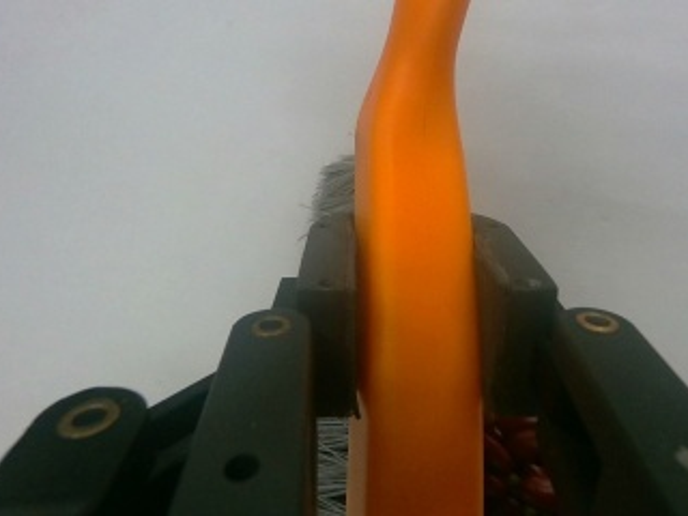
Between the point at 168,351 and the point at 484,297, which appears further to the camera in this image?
the point at 168,351

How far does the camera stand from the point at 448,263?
0.089 metres

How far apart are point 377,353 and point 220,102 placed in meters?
0.146

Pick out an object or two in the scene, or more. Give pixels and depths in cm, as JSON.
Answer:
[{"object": "orange handle", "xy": [416, 267], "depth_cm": 8.8}]

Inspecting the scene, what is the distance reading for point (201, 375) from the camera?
0.157 metres

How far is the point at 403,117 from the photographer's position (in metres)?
0.089

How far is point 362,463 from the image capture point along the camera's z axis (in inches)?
3.31

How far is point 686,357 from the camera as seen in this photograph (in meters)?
0.121

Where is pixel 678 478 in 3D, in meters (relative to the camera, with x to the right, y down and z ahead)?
(0.034, 0.022, 0.045)

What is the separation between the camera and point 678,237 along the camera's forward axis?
13.1 centimetres

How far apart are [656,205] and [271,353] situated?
12.8 centimetres

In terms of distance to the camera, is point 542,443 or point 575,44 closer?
point 542,443

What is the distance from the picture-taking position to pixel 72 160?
0.203 meters

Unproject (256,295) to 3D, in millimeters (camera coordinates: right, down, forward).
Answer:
(-29, 13, 161)

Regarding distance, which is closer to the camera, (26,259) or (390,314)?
(390,314)

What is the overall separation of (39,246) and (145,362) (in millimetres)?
73

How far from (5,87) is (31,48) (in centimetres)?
2.3

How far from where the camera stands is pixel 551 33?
0.535 ft
